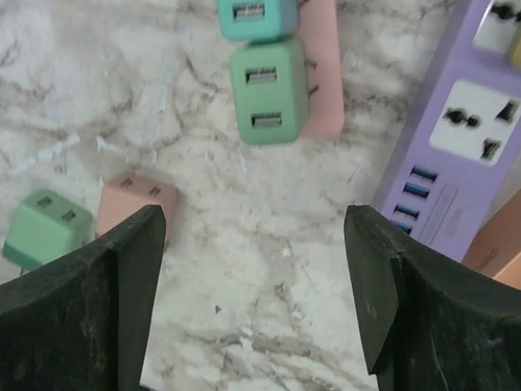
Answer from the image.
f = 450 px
[request] Is the width of the green adapter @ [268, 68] over 5 cm?
[reply] no
[request] In the image, does the green adapter appear up or down from the purple USB charger?
[reply] up
[request] Moving the green adapter toward the purple USB charger: is that a move to the left or to the right in this view?
[reply] right
